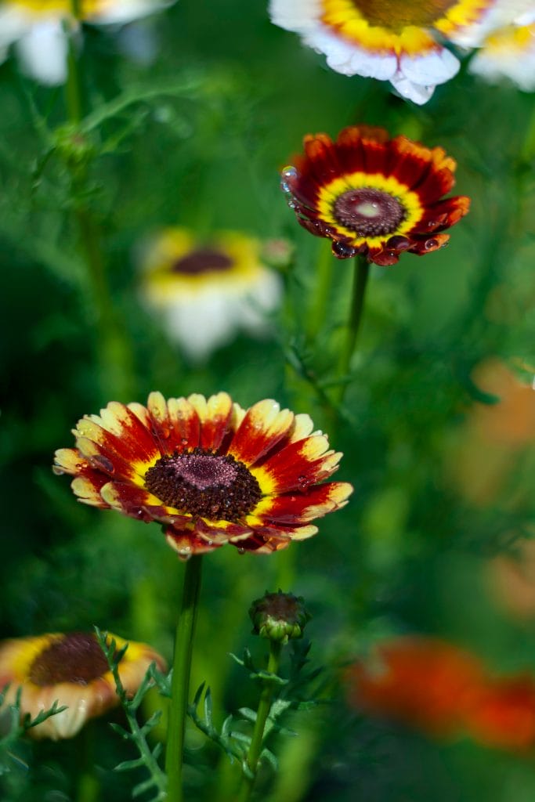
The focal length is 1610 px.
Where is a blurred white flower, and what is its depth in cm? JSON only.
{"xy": [207, 287], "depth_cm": 59.7}
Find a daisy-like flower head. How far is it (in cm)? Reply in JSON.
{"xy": [206, 471], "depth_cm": 33.3}
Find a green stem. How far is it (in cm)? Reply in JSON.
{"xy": [354, 322], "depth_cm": 36.8}
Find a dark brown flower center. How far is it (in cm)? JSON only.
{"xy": [204, 485], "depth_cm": 32.8}
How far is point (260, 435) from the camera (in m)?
0.348
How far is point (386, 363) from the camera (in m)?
0.525
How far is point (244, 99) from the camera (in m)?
0.513
